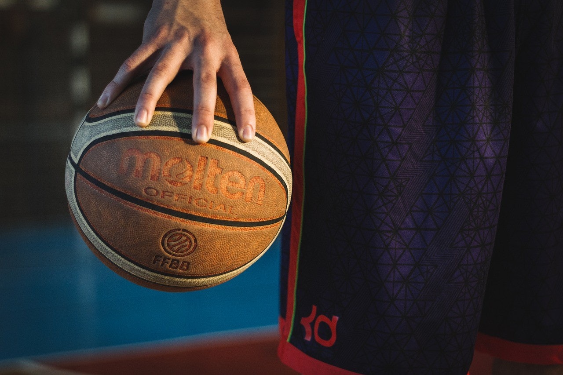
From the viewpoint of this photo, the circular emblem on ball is 92 centimeters away.
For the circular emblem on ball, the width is 4 centimeters.
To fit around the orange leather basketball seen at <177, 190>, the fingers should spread 24 centimeters.
